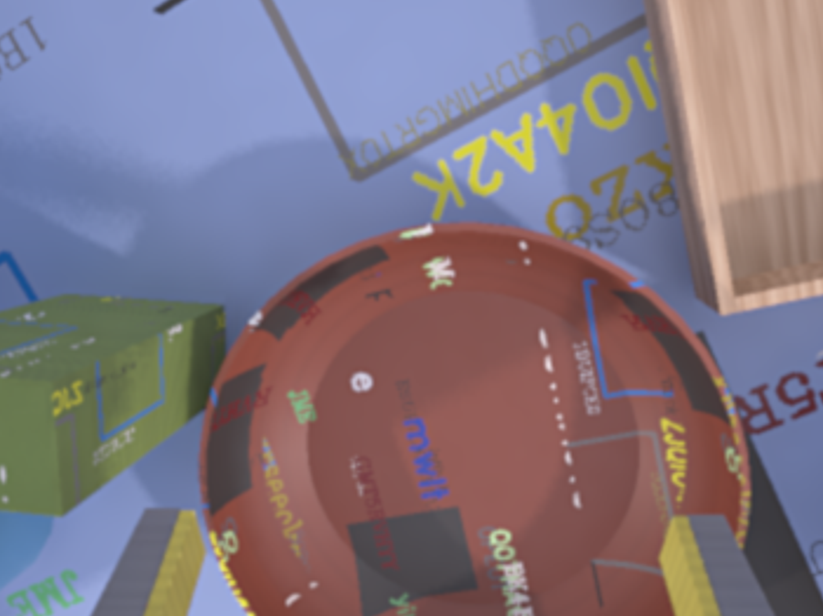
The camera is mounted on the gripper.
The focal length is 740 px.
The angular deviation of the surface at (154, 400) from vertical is 0 deg.
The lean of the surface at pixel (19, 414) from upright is 90 deg.
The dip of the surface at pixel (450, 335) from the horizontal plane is 0 deg.
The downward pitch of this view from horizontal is 77 deg.
